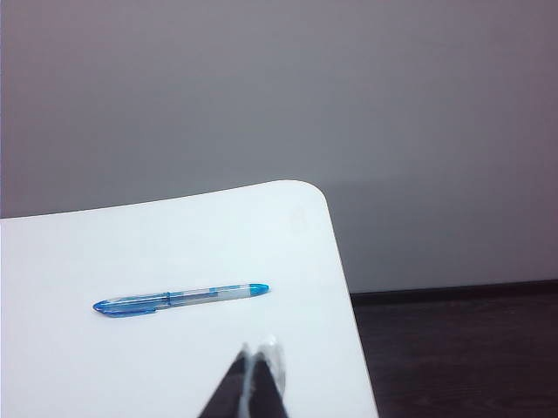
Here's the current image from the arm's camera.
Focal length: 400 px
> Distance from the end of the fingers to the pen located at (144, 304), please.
0.287 m
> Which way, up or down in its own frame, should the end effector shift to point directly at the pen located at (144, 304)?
down
